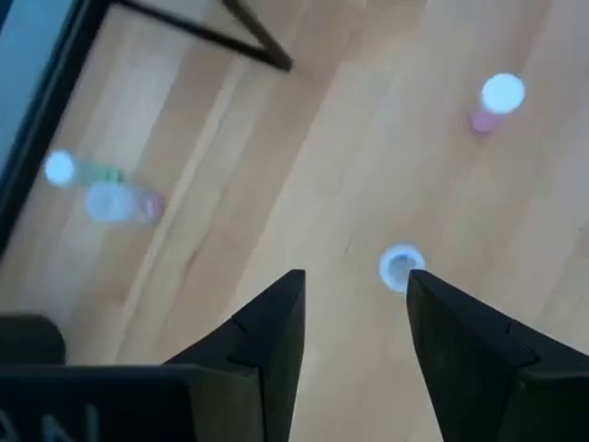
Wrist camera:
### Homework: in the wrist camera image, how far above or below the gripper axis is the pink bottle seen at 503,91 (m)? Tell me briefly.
I'd say 0.049 m up.

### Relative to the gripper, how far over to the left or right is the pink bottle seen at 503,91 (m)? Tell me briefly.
Something like 0.112 m to the right.

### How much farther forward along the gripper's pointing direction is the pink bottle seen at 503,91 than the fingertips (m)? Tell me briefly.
0.183 m from the fingertips.

